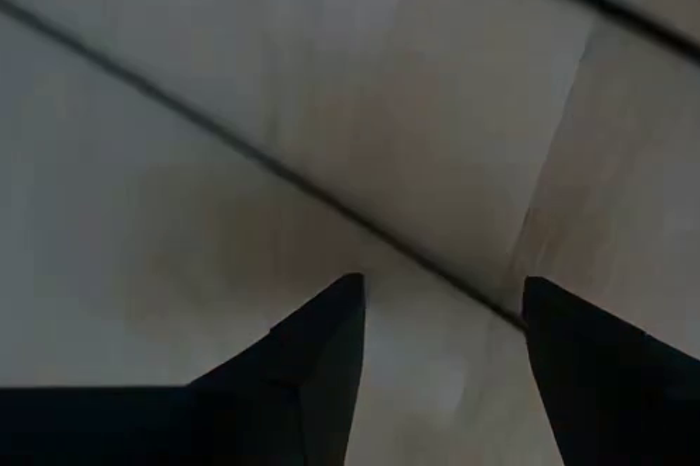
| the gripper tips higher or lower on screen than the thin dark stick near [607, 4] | Lower |
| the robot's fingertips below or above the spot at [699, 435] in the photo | Above |
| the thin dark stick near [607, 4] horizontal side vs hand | Right |
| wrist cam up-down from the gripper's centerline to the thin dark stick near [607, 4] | 6.4 cm up |
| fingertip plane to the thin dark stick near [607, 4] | 1.5 cm |
